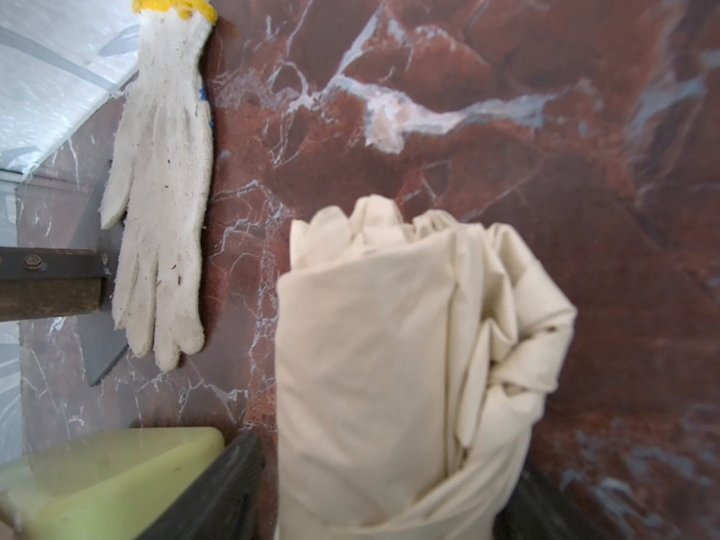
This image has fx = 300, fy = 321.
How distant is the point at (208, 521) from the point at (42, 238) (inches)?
20.2
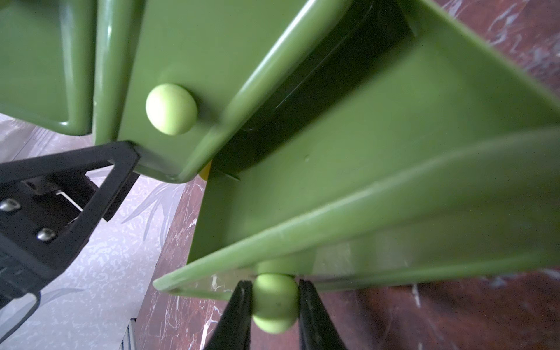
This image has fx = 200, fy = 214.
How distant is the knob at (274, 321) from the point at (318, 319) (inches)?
0.8
